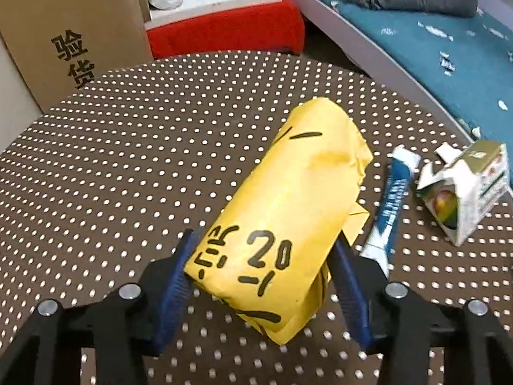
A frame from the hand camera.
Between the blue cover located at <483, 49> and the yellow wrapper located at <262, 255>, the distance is 1379 millimetres.
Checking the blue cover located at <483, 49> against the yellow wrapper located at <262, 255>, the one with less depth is the yellow wrapper.
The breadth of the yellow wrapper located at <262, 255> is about 39 millimetres.
